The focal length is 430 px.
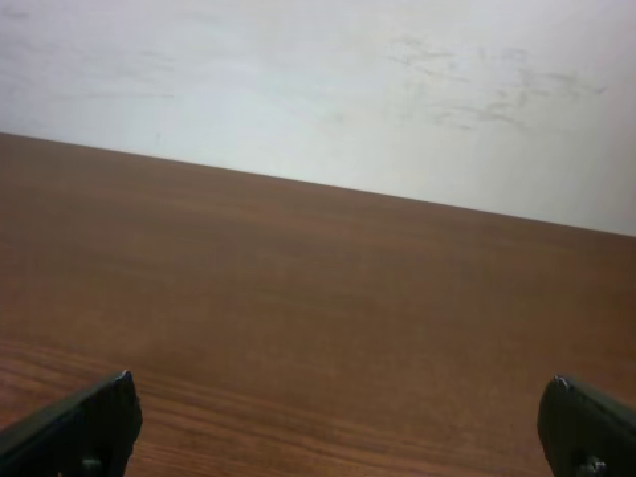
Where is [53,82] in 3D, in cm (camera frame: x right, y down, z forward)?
(-38.0, -22.5, 63.3)

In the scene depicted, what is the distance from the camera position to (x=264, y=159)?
634 millimetres

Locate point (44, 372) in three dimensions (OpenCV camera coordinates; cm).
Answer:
(-18.8, 9.3, 30.4)

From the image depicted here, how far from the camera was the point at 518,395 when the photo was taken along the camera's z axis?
32.2 centimetres

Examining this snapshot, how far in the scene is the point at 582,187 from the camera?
571 millimetres

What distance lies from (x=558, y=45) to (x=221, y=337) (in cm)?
50.3

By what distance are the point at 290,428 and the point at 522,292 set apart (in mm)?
292

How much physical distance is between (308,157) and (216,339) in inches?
13.64

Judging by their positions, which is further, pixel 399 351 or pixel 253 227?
pixel 253 227

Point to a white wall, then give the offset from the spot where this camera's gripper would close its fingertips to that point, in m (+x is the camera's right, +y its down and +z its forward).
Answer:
(343, 93), offset (0.030, -0.228, 0.476)

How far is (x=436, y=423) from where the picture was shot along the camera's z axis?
0.29 metres

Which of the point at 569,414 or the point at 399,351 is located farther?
the point at 399,351

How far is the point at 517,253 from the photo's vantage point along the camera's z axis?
1.692ft

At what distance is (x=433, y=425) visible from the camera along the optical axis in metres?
0.29

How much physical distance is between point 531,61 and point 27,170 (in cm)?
66.1

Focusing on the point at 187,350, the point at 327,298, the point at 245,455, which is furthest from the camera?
the point at 327,298

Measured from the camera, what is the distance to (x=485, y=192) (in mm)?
600

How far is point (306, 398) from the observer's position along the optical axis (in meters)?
0.30
